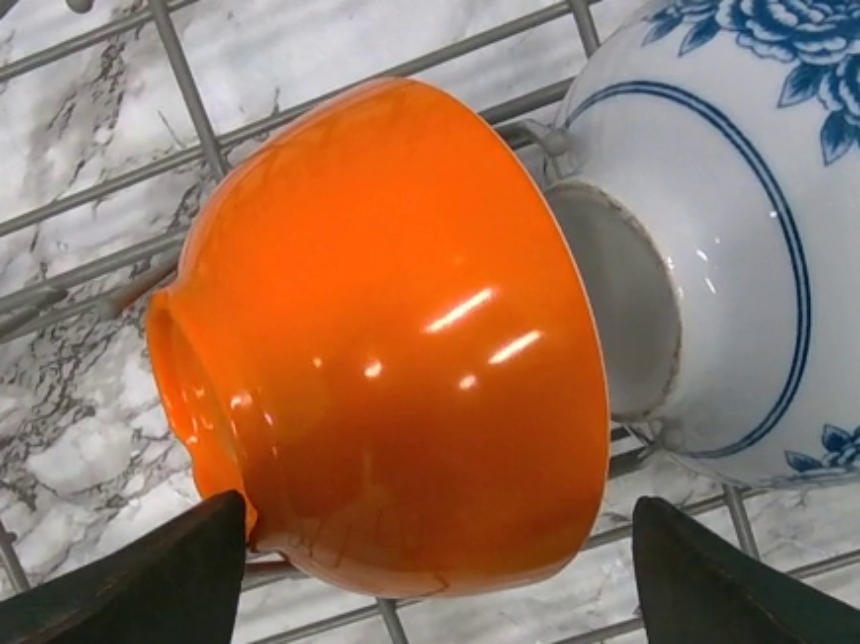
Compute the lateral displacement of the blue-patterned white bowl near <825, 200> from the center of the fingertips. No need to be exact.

Right: 6 cm.

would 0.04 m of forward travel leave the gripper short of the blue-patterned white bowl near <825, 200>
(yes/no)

No.

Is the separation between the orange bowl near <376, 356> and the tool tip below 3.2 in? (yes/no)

Yes.

